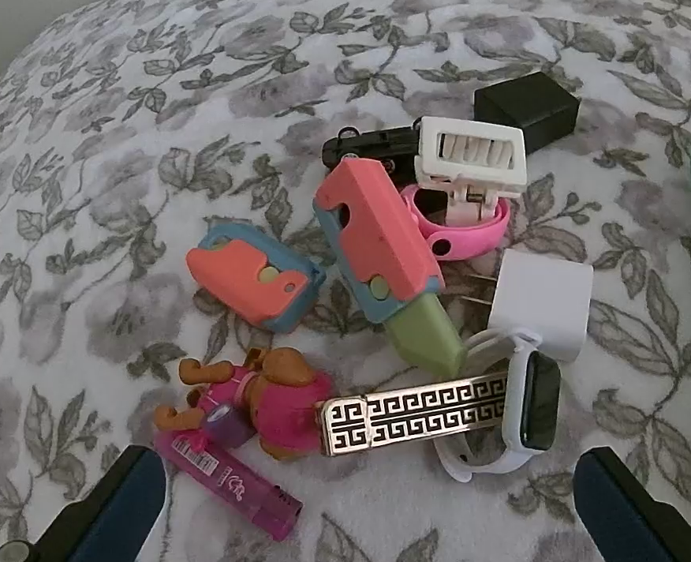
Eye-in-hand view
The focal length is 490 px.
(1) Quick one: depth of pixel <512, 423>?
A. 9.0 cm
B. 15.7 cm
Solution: B
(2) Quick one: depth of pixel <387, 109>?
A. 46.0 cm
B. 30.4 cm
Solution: B
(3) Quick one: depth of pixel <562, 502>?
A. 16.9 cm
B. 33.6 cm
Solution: A
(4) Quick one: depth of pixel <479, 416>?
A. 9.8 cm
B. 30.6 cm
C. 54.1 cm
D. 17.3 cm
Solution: D
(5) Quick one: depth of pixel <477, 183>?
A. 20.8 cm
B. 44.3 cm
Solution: A
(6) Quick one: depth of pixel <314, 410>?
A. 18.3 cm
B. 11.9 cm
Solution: A
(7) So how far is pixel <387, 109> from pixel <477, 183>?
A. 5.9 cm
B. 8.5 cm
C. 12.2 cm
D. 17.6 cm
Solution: C
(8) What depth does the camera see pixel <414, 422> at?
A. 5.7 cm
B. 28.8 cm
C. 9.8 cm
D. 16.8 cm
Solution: D
